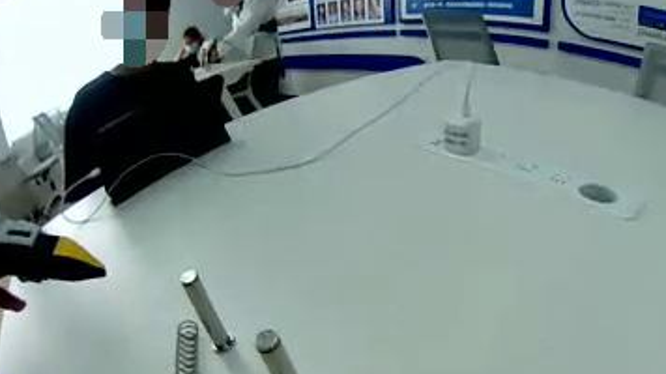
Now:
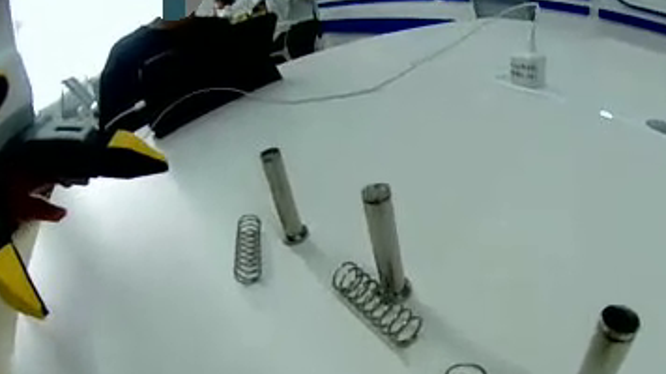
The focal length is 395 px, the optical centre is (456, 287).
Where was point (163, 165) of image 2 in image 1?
[102, 271]
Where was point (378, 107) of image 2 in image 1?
[313, 185]
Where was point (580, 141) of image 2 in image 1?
[504, 221]
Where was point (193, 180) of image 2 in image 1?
[141, 265]
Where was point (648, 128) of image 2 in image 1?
[581, 196]
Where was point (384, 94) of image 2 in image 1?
[321, 167]
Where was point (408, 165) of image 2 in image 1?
[330, 261]
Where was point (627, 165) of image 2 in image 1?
[549, 247]
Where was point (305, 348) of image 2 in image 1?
out of view
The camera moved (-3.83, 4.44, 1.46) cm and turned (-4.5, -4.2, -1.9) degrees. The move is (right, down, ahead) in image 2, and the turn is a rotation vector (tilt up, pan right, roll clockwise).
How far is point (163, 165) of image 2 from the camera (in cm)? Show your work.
Same point in image 1: (102, 271)
Lens distortion: too large to triangulate
Depth by eye: about 18.5 cm
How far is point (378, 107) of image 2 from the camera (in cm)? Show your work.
Same point in image 1: (313, 185)
Lens distortion: too large to triangulate
Depth by eye: about 37.9 cm
